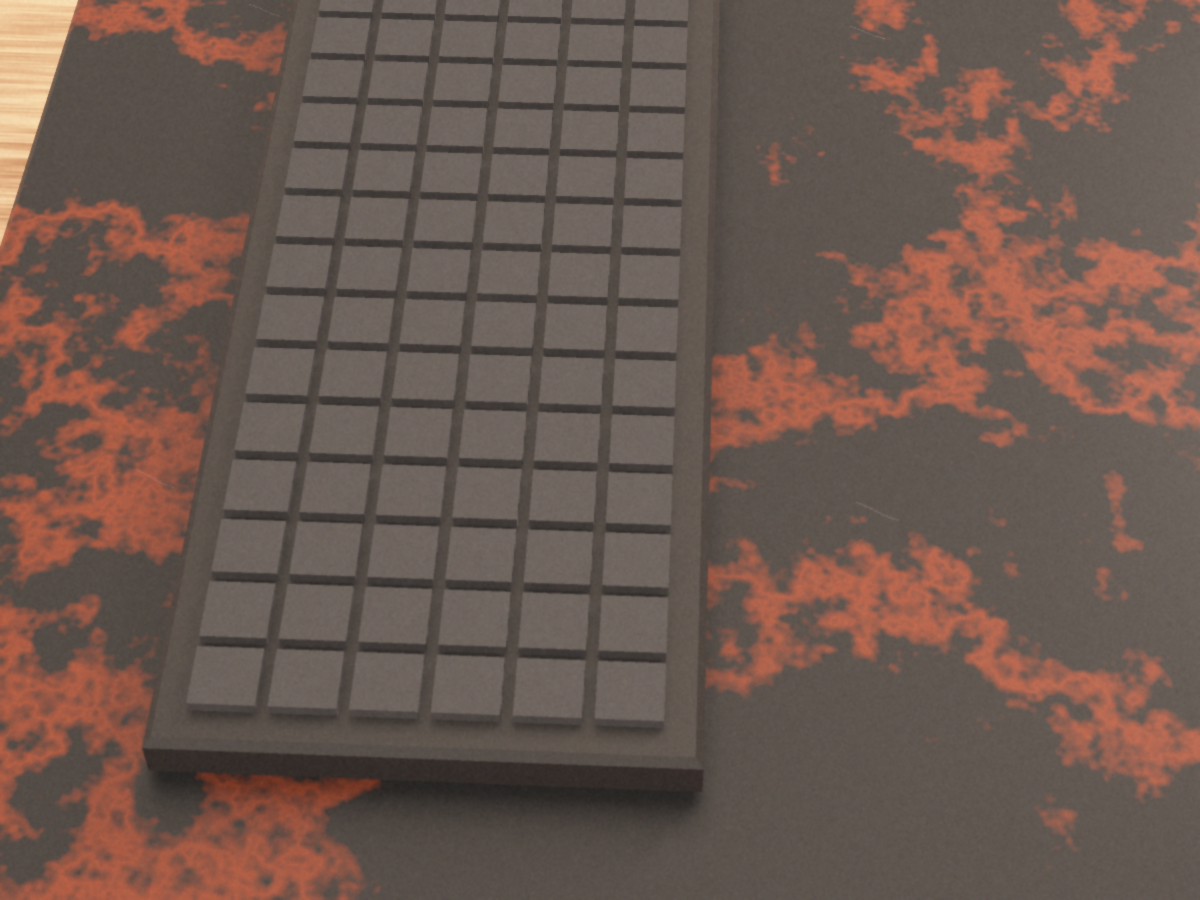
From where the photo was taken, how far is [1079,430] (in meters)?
0.603

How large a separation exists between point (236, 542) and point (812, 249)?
190 mm

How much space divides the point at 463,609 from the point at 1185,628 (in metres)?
0.178

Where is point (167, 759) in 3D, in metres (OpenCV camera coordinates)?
(-0.101, 0.072, 0.531)

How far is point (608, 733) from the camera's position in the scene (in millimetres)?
527

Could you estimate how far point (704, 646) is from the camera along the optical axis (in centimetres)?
54.5

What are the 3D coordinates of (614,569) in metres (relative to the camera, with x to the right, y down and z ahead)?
(0.004, 0.029, 0.553)

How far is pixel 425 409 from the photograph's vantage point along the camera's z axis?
58.6 cm

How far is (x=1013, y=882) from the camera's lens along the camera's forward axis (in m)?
0.518

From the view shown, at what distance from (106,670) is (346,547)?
65 mm

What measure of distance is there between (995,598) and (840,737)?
0.058m

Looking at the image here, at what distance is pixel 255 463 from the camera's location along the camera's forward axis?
57.5 cm

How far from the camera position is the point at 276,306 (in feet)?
1.998

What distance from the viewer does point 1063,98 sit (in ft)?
2.247

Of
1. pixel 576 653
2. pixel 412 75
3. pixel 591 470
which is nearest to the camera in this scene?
pixel 576 653

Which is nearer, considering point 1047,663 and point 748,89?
point 1047,663

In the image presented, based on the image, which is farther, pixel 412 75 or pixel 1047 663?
pixel 412 75

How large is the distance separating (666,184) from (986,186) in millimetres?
96

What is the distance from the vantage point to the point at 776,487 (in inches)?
23.27

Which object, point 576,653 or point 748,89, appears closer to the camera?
point 576,653

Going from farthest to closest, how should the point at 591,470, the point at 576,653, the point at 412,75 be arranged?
1. the point at 412,75
2. the point at 591,470
3. the point at 576,653

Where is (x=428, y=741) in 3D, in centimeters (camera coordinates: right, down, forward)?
(-4.0, 6.7, 52.6)

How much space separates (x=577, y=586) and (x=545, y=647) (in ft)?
0.065
